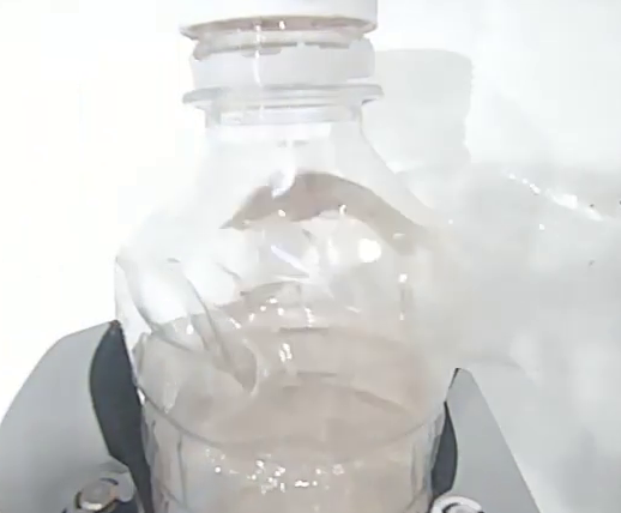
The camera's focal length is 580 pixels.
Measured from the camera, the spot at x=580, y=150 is 5.4in away.
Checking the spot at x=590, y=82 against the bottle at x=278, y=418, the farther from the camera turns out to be the spot at x=590, y=82.
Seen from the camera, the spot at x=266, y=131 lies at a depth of 3.9in.
